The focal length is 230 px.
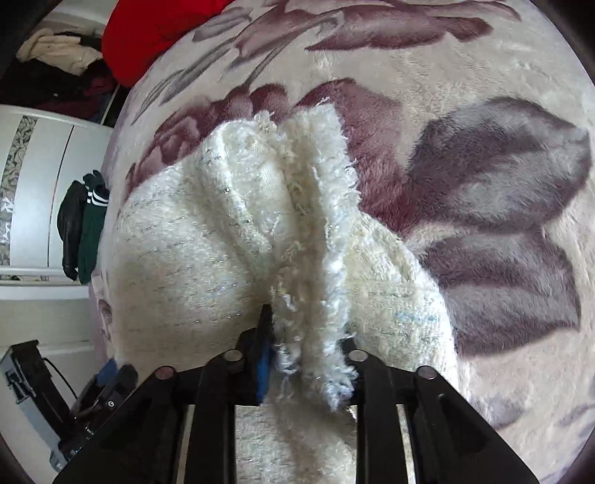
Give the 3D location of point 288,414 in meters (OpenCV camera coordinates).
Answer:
(-0.003, 0.085, 0.103)

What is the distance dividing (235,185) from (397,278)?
0.315 ft

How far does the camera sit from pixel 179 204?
13.3 centimetres

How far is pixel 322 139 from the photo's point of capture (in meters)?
0.103

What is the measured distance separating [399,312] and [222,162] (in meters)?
0.119

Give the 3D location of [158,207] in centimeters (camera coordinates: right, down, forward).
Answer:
(-9.0, -3.1, 13.2)

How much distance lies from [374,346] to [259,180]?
10.4 cm

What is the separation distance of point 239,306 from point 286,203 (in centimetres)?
6.3

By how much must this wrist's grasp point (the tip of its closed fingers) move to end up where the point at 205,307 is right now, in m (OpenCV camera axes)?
(-0.055, -0.005, 0.001)

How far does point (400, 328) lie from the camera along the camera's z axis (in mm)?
97

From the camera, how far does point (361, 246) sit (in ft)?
0.367

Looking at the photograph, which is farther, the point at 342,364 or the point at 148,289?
the point at 148,289

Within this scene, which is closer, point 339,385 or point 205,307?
point 339,385

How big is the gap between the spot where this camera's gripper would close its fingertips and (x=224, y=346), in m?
0.047

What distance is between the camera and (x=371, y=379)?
67 mm

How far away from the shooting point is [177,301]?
0.131 m

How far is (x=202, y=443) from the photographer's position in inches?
1.54

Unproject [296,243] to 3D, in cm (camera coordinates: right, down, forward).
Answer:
(0.1, -0.6, 11.3)

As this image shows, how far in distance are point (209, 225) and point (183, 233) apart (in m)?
0.018

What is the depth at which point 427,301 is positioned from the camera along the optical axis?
95 millimetres

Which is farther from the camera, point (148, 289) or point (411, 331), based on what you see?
point (148, 289)

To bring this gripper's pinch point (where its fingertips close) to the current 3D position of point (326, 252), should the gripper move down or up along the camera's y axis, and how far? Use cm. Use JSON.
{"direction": "up", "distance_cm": 3.8}

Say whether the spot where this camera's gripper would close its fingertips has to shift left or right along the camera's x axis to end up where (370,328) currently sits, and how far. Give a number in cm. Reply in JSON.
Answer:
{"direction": "right", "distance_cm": 3.6}

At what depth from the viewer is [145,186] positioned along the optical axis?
134 mm

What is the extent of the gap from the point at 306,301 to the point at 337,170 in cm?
6.2
